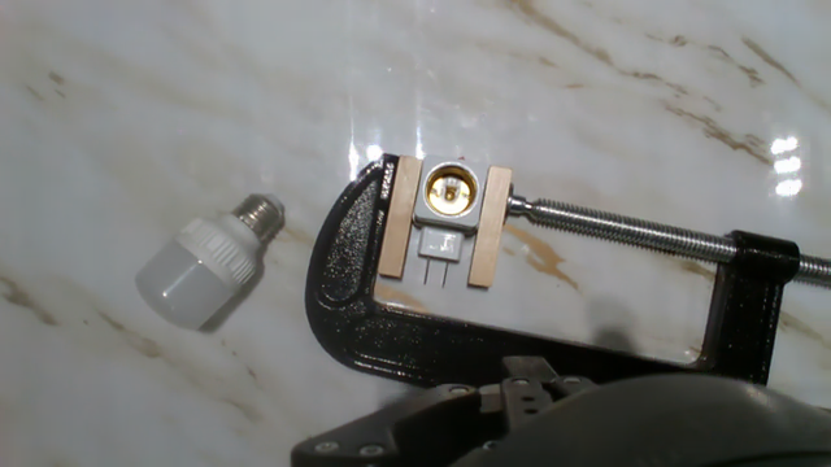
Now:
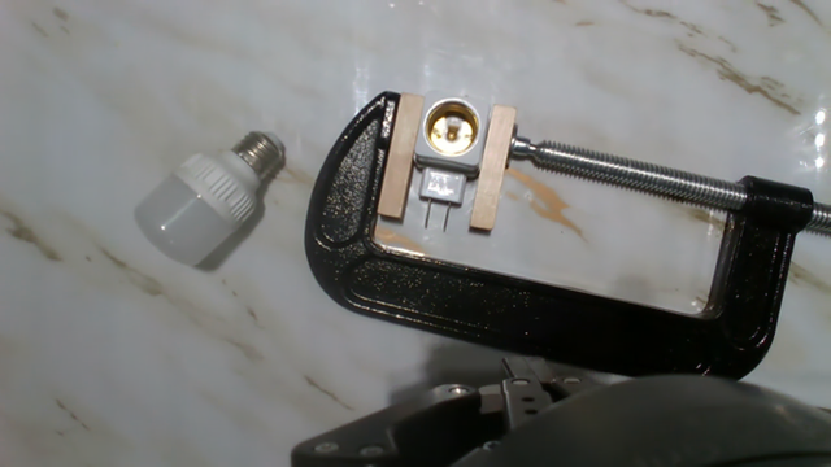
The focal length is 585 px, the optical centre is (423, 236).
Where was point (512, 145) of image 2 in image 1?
[508, 204]
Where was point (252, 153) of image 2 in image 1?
[253, 216]
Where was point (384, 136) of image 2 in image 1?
[384, 197]
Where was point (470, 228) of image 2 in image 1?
[469, 285]
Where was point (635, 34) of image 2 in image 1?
[623, 94]
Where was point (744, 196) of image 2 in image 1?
[734, 250]
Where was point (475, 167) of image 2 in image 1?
[474, 227]
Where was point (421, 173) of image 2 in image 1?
[419, 231]
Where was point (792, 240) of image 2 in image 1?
[781, 291]
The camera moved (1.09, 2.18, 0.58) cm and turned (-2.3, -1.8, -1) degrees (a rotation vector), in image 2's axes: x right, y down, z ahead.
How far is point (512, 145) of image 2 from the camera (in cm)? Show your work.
In image 1: (508, 204)
Lens distortion: small
Corrected for the turn = (508, 204) rotated by (2.3, 1.8, 1) degrees = (528, 182)
Parallax in y = 182 − 145 = 37 px
Pixels from centre = 182 − 236 = -54 px
Depth = (focal length × move down − pixels from centre × move ahead) / parallax = (585 × 2.18 − (-54) × 0.58) / 37 = (1275.3 − (-31.32)) / 37 = 1306.62 / 37 = 35.3 cm
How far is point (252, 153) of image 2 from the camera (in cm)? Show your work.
In image 1: (253, 216)
Lens distortion: small
Corrected for the turn = (253, 216) rotated by (2.3, 1.8, 1) degrees = (273, 190)
Parallax in y = 190 − 153 = 37 px
Pixels from centre = 190 − 236 = -46 px
Depth = (focal length × move down − pixels from centre × move ahead) / parallax = (585 × 2.18 − (-46) × 0.58) / 37 = (1275.3 − (-26.68)) / 37 = 1301.98 / 37 = 35.2 cm
